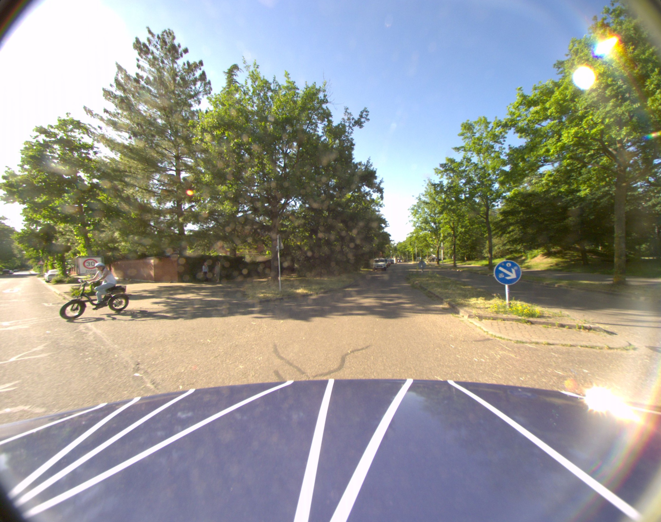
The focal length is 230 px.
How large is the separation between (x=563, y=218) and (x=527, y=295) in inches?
607

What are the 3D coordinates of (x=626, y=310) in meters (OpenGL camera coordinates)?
(8.32, -1.33, -6.55)

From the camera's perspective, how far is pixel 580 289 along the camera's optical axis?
1038 cm

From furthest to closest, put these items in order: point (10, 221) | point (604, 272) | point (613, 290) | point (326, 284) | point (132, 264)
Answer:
point (10, 221) > point (132, 264) > point (604, 272) > point (326, 284) > point (613, 290)

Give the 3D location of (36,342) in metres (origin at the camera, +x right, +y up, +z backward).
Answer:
(-6.89, -1.83, -5.40)

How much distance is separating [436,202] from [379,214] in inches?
310

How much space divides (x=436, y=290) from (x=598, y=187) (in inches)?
597

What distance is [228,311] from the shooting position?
8.38 metres

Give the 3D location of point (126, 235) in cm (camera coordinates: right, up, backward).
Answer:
(-1160, 159, -1310)

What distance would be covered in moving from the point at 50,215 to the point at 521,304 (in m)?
21.6

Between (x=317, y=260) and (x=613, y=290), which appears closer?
(x=613, y=290)

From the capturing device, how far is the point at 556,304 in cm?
745

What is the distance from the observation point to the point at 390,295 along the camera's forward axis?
998cm

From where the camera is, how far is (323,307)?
831cm

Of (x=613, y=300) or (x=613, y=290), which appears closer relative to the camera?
(x=613, y=300)

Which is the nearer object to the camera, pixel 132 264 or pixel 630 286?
pixel 630 286

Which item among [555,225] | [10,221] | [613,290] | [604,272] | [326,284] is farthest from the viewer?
[10,221]

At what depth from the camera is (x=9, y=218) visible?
75935mm

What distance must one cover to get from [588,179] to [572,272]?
28.5 ft

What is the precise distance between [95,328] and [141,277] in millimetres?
16433

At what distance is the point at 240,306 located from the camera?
9.36 metres

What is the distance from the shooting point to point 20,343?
5297 millimetres

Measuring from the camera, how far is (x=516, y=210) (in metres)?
21.4
